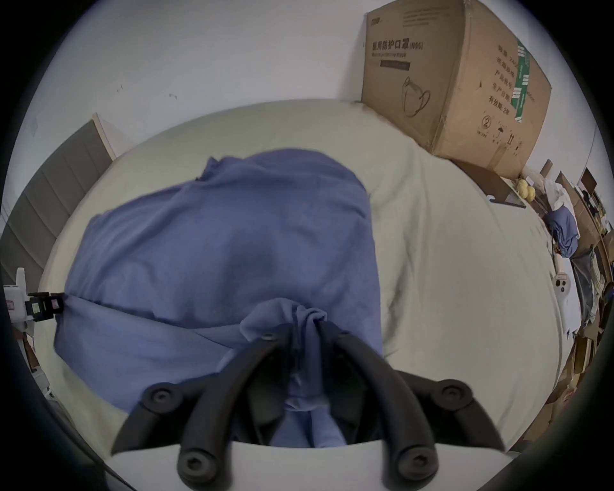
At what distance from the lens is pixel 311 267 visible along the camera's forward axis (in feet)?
0.515

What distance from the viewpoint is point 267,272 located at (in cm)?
15.8

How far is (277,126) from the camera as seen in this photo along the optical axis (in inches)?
15.83

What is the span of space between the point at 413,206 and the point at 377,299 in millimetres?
158

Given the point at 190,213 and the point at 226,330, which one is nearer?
the point at 226,330

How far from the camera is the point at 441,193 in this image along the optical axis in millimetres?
244

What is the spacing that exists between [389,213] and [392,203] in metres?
0.020

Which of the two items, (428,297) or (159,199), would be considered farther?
(159,199)

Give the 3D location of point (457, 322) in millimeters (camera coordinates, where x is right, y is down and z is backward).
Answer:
(155, 78, -134)

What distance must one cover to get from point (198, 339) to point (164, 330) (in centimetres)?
4.2

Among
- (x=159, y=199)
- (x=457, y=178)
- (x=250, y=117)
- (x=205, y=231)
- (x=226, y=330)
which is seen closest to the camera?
(x=226, y=330)

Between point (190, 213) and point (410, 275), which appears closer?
point (410, 275)

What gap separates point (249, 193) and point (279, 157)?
0.259 feet

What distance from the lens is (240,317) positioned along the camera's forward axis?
5.40 inches

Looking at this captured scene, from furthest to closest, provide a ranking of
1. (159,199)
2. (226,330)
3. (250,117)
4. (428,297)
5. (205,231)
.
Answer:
(250,117), (159,199), (205,231), (428,297), (226,330)

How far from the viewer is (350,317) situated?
0.434 feet

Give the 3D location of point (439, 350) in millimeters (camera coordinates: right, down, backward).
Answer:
(125, 98, -122)

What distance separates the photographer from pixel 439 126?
0.290 metres

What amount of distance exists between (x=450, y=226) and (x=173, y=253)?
14.05 inches

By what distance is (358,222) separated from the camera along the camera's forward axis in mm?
177

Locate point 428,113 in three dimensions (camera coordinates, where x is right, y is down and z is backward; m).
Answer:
(0.306, -0.335, -0.307)

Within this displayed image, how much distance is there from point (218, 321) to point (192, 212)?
0.453 feet

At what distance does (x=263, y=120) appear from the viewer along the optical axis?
445mm
